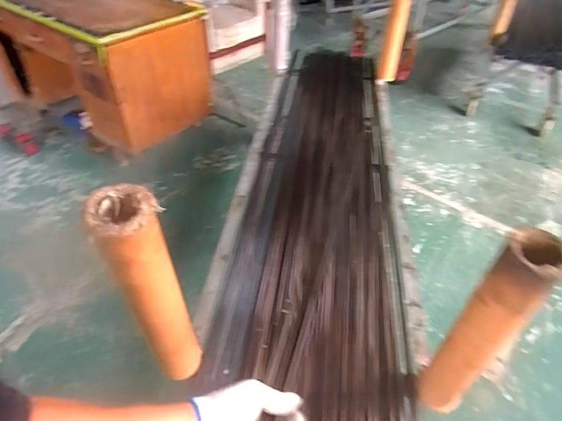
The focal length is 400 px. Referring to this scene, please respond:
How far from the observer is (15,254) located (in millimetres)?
1857

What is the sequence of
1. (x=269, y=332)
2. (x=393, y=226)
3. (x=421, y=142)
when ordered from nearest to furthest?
(x=269, y=332)
(x=393, y=226)
(x=421, y=142)

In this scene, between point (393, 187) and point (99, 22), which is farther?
point (99, 22)

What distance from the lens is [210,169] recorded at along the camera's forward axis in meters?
2.387

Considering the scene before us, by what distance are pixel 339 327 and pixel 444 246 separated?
1197 millimetres

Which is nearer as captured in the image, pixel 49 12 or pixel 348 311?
pixel 348 311

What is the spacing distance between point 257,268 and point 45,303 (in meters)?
1.009

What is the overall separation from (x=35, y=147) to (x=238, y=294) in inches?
72.72

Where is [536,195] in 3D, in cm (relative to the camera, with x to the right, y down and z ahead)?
(151.4, -9.1, 221.4)

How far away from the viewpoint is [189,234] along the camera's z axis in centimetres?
204.5

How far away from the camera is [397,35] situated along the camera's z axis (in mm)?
1849

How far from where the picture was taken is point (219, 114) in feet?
8.753

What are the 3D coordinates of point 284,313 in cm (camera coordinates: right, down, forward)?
(1.1, 27.2, 104.4)

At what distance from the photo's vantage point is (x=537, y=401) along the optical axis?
4.598 ft

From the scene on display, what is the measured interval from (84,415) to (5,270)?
166.2 centimetres

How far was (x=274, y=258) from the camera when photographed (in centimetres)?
117.5

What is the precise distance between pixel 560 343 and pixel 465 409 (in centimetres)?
56.2

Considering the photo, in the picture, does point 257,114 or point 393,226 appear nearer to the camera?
point 393,226

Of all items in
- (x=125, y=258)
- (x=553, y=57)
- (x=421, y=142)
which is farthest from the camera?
(x=421, y=142)

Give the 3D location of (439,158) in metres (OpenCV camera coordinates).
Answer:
(1.090, -0.357, 2.635)

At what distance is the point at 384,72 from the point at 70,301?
1.793 meters

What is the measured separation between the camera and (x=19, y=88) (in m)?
2.377

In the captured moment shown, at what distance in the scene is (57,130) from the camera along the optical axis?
236.2 centimetres
